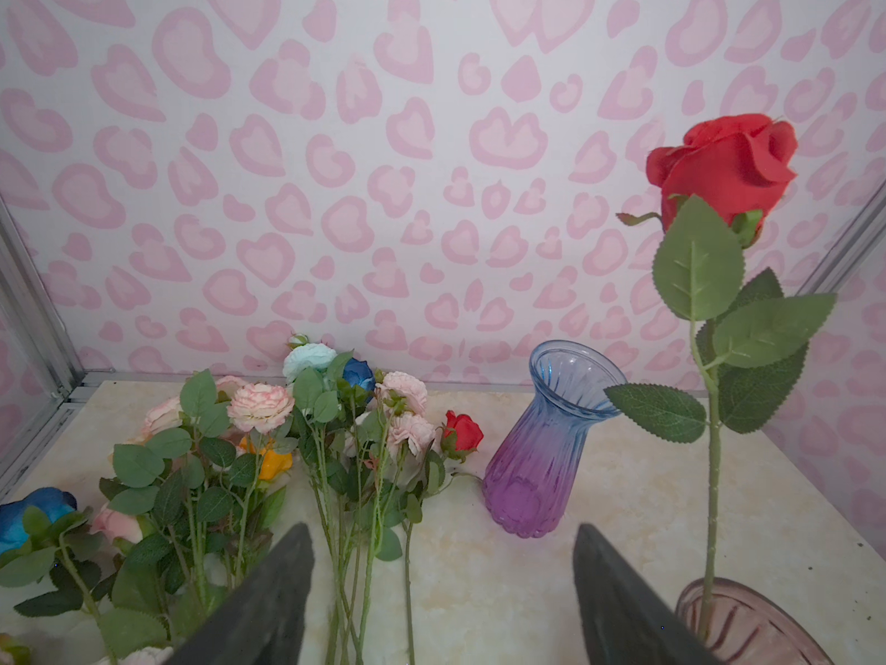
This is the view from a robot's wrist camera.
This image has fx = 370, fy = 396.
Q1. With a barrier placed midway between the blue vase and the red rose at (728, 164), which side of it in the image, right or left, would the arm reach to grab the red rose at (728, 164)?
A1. right

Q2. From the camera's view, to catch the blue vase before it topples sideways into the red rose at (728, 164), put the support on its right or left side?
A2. right

